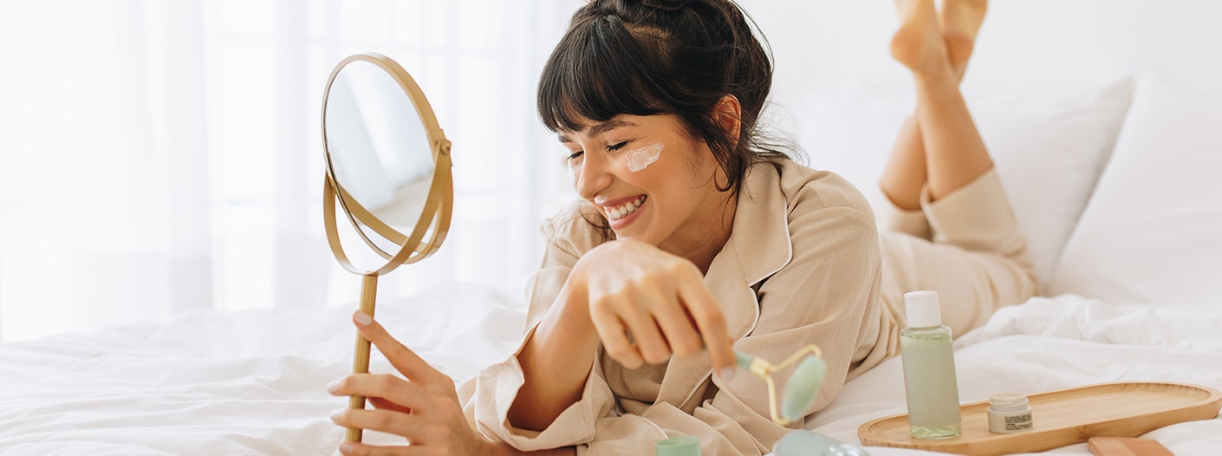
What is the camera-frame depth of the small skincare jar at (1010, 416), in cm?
94.4
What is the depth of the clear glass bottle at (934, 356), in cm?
92.2
